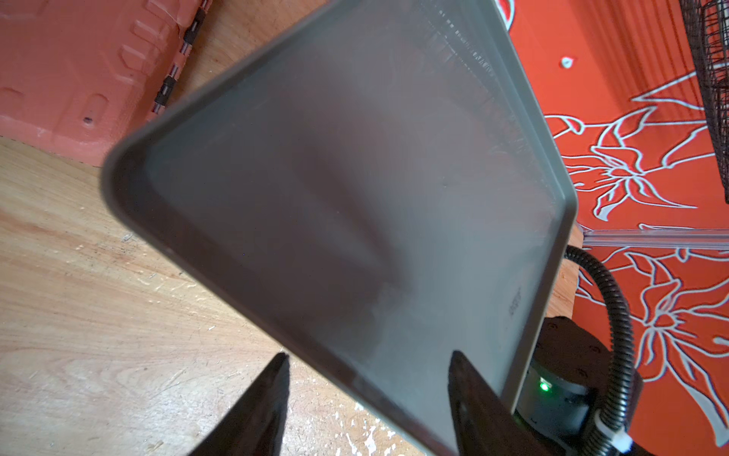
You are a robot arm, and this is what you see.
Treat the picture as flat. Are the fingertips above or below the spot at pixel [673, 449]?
above
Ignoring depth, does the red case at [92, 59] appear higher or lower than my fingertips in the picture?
higher
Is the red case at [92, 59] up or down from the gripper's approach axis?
up
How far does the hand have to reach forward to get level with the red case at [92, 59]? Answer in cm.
13.6
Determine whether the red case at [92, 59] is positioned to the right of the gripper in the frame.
nope
